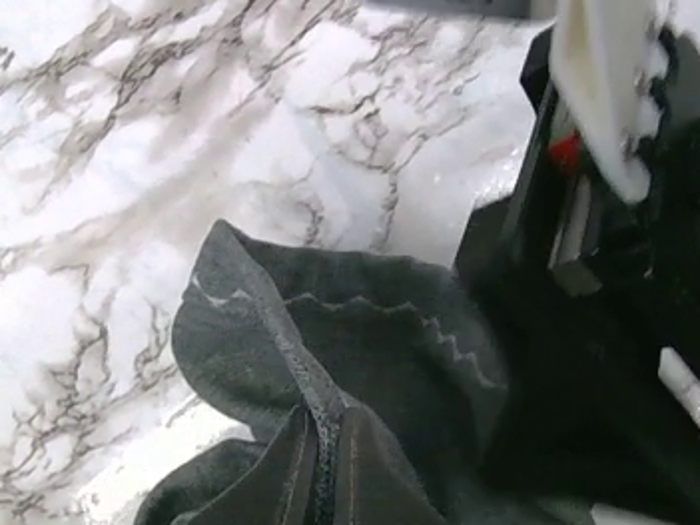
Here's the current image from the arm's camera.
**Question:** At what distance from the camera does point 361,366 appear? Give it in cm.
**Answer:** 29.9 cm.

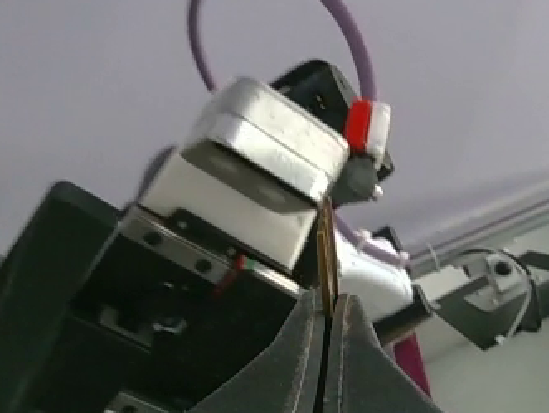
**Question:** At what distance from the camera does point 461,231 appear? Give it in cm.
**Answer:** 89.6 cm.

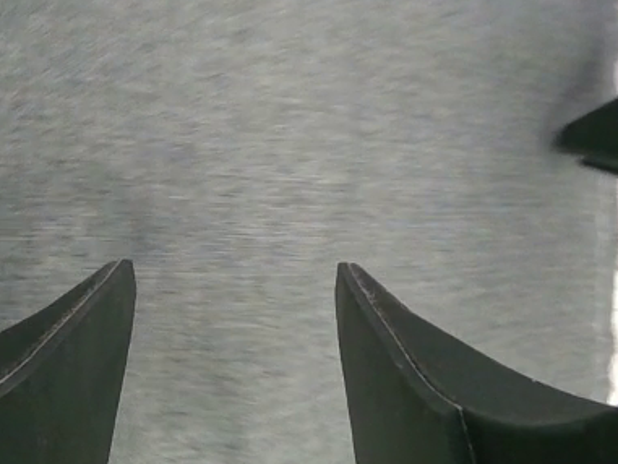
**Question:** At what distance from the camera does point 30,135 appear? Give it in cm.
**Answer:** 18.0 cm.

